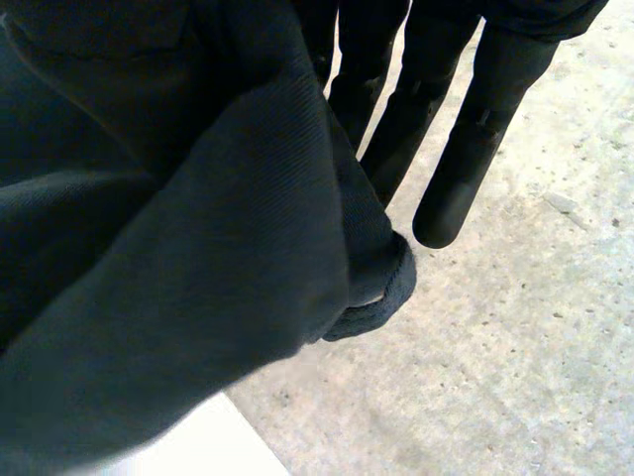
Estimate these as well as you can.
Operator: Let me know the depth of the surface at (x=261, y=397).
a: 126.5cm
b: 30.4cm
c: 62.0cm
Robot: c: 62.0cm
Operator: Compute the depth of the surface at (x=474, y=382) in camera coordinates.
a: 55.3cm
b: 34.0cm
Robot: a: 55.3cm
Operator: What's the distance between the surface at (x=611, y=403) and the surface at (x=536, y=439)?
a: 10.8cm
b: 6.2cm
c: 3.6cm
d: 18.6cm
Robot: a: 10.8cm
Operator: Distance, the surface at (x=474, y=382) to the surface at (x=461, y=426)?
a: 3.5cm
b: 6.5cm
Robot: b: 6.5cm
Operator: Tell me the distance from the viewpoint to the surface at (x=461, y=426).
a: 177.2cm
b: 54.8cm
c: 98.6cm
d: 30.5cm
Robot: b: 54.8cm
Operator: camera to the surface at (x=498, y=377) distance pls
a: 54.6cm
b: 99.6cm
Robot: a: 54.6cm
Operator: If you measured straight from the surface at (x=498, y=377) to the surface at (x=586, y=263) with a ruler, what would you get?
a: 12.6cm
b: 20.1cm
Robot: b: 20.1cm
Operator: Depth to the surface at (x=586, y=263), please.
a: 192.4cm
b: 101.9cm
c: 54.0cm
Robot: c: 54.0cm
